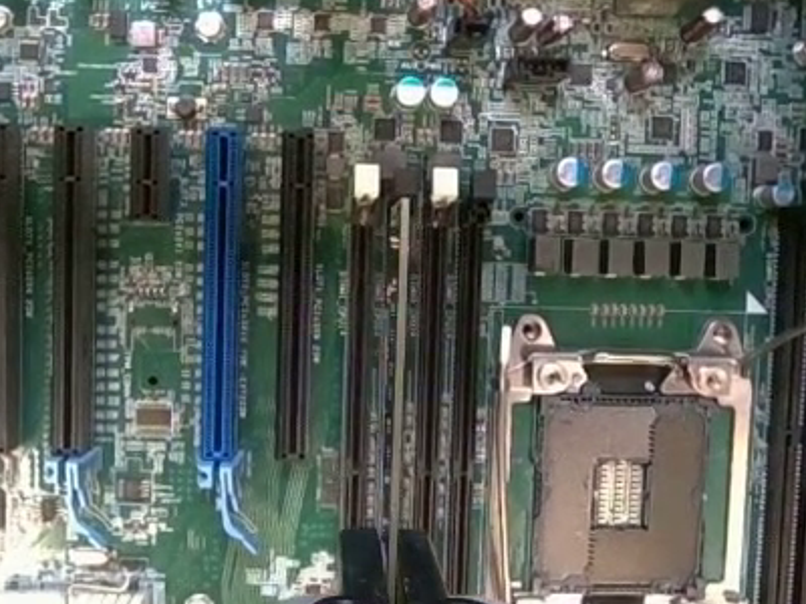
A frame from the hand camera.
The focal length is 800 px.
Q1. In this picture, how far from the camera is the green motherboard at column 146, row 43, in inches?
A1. 8.6 in.

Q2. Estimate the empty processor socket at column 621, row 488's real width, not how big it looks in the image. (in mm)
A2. That'd be about 49 mm.

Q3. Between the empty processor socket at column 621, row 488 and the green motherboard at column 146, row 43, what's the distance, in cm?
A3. 18.6 cm or so.

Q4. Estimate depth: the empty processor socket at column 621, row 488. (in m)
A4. About 0.230 m.

